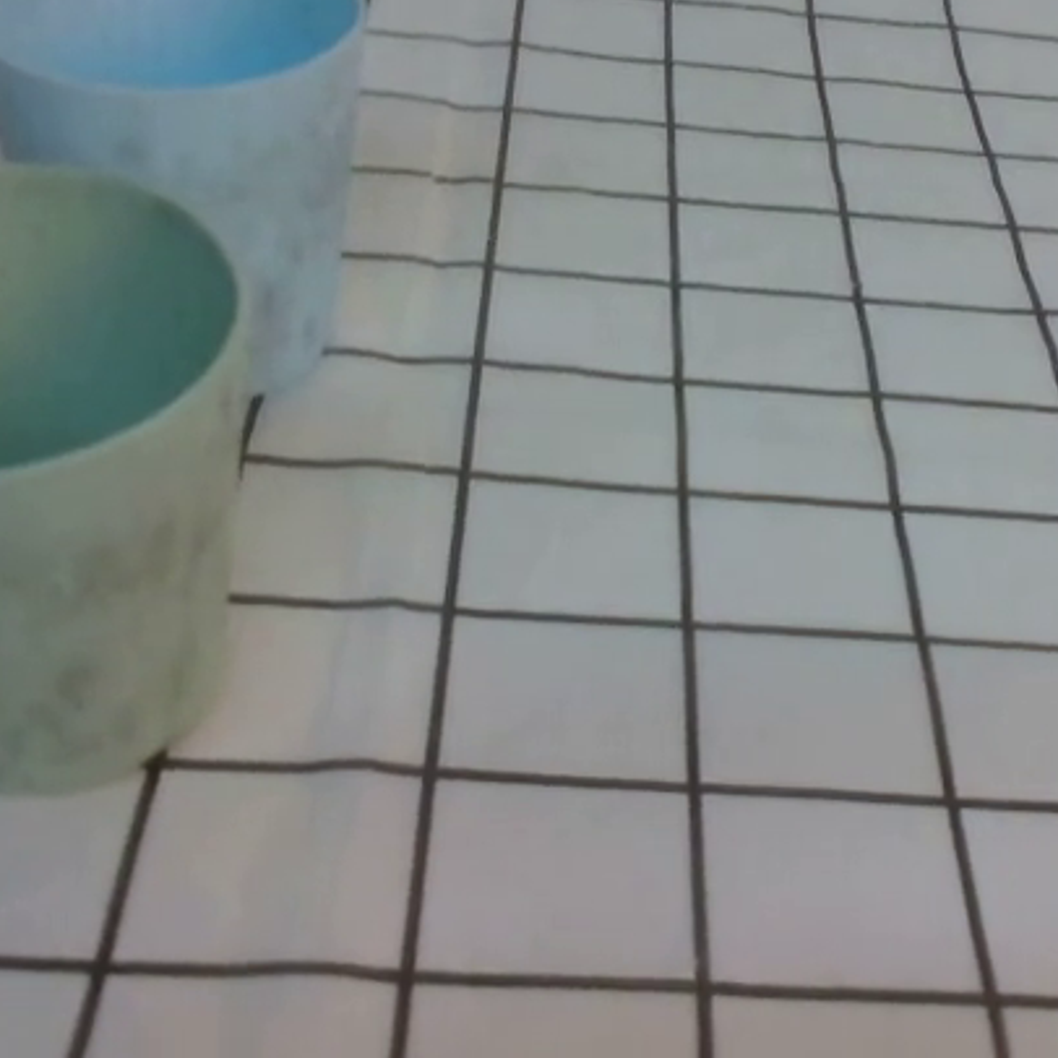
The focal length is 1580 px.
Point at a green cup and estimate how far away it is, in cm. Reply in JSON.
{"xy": [27, 475], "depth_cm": 21.3}
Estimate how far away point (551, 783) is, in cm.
28.9
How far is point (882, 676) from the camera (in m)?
0.32
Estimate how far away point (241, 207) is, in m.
0.31
